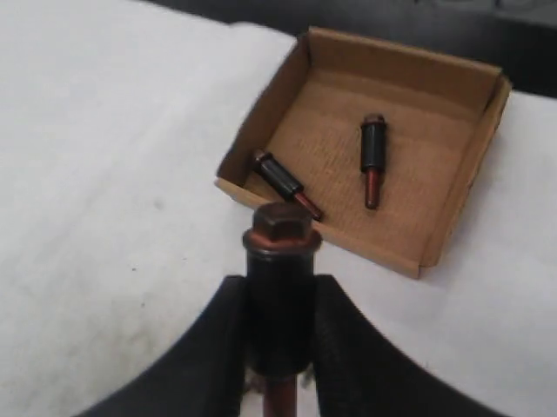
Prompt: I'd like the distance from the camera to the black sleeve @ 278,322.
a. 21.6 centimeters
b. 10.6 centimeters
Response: b. 10.6 centimeters

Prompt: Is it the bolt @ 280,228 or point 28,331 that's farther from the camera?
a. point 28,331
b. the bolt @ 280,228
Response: a. point 28,331

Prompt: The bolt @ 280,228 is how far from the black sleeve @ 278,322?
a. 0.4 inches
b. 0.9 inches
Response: b. 0.9 inches

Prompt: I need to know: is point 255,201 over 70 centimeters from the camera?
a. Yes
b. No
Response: b. No

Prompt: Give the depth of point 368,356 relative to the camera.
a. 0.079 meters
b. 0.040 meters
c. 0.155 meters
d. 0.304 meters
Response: a. 0.079 meters

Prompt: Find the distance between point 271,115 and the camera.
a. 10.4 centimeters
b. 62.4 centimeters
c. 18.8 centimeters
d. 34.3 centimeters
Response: d. 34.3 centimeters

